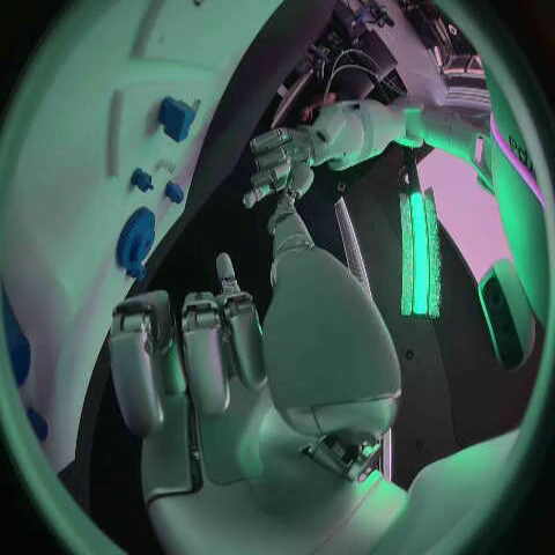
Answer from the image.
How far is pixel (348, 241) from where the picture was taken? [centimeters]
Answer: ~217.2cm
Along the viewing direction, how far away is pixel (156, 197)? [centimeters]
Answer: ~15.3cm
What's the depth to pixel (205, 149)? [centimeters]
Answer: ~22.1cm
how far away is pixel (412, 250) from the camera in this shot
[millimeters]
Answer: ~410mm
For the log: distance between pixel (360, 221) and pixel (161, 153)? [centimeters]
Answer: ~252.4cm
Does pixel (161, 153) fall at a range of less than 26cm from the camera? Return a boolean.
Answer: true
